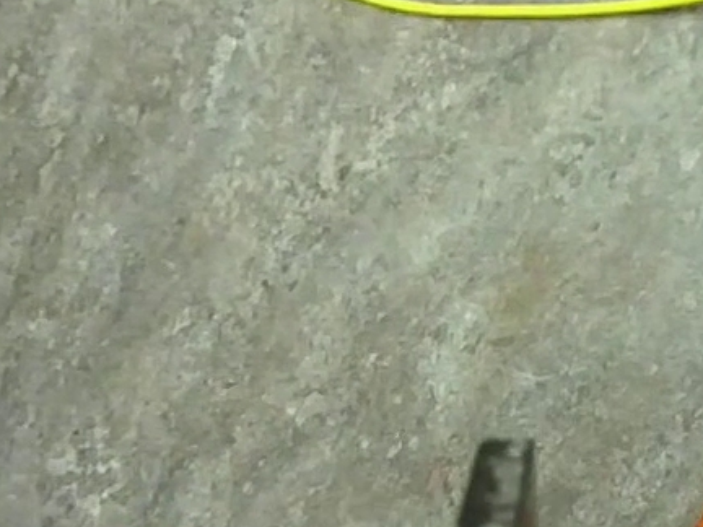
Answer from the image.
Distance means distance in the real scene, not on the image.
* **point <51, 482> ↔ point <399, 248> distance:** 0.56 m
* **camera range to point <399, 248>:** 1.25 m
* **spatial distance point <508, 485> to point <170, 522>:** 1.33 m
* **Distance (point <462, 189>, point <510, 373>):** 0.19 m
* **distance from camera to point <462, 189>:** 1.20 m
